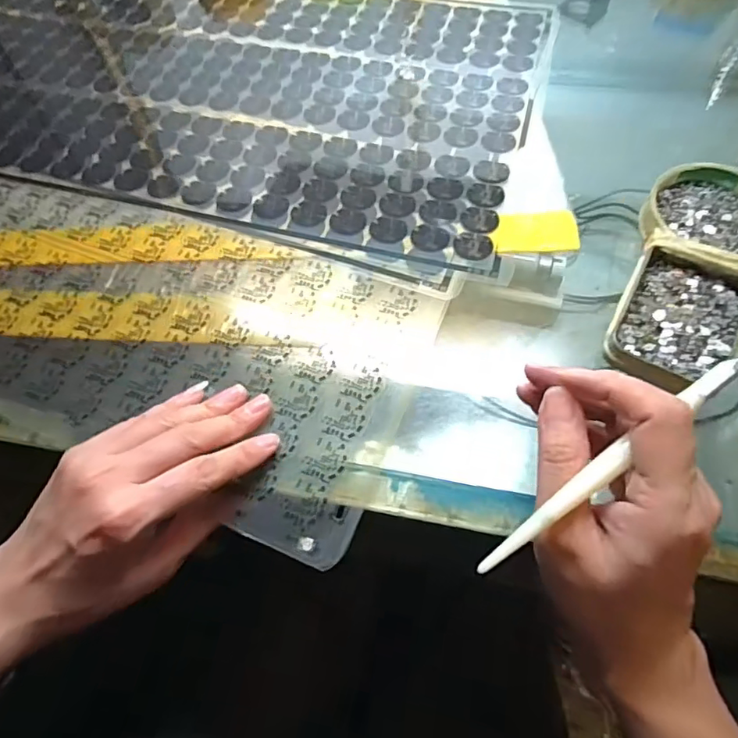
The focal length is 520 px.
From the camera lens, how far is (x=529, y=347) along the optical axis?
12.25 inches

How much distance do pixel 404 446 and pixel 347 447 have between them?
0.03 meters

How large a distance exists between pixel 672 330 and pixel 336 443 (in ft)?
0.67

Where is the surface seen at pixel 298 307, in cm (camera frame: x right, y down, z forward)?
(-4.5, -4.0, 33.0)

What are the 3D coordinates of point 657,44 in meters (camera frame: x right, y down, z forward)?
(0.350, -0.395, 0.614)

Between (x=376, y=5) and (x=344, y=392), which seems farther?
(x=376, y=5)

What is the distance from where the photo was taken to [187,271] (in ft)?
1.14

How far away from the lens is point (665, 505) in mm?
199

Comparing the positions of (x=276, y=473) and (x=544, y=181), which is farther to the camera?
(x=544, y=181)

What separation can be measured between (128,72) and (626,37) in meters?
0.57

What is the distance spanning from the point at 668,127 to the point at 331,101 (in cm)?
48.2

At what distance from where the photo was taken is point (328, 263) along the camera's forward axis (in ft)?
1.14

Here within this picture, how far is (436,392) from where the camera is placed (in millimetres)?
301

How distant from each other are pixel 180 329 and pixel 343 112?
0.23 metres

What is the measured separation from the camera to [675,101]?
2.275 feet

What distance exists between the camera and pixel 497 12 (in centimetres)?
48.8

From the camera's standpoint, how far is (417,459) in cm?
29.0

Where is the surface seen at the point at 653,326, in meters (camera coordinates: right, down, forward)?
(0.164, -0.026, 0.308)

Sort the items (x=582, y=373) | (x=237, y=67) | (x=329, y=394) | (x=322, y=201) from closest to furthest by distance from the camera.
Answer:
(x=582, y=373), (x=329, y=394), (x=322, y=201), (x=237, y=67)

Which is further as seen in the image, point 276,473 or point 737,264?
point 737,264

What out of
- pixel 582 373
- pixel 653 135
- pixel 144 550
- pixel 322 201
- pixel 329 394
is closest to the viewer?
pixel 582 373

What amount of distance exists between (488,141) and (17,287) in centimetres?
36.0

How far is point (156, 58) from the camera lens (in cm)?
47.0
